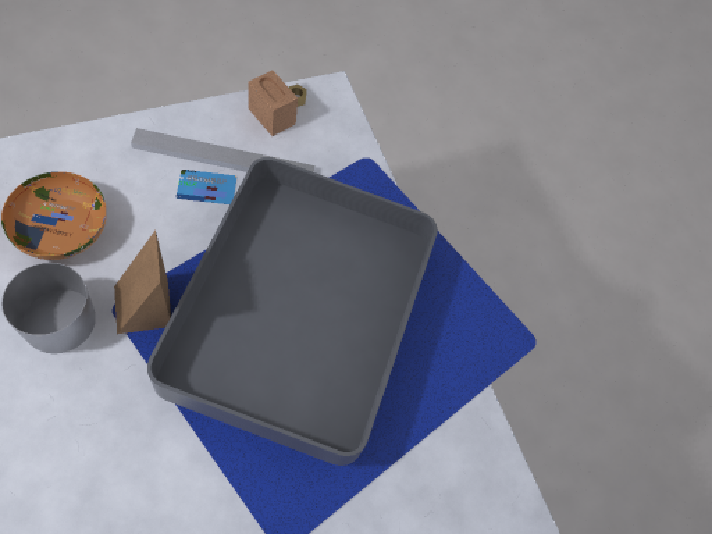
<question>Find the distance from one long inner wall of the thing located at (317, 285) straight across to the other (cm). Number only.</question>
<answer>28.3</answer>
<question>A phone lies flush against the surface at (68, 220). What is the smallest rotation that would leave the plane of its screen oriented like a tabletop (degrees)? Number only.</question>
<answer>0</answer>
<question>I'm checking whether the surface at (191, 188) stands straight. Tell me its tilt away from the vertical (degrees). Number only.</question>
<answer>90</answer>
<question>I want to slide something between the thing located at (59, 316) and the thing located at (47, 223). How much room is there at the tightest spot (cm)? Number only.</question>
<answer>2.7</answer>
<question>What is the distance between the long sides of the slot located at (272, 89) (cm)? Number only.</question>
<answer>2.4</answer>
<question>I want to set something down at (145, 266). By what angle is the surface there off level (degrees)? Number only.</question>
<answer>63</answer>
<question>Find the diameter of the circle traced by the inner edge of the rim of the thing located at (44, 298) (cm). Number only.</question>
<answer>9.9</answer>
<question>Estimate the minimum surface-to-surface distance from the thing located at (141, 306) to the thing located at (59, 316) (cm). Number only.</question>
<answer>2.7</answer>
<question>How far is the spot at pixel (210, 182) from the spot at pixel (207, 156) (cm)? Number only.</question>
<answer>4.3</answer>
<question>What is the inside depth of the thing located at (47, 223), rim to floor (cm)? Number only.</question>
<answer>3.7</answer>
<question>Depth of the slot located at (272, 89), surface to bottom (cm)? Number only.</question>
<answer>0.7</answer>
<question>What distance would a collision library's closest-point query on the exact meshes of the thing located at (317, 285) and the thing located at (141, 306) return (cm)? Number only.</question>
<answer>0.9</answer>
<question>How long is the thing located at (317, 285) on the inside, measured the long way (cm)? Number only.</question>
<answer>36.9</answer>
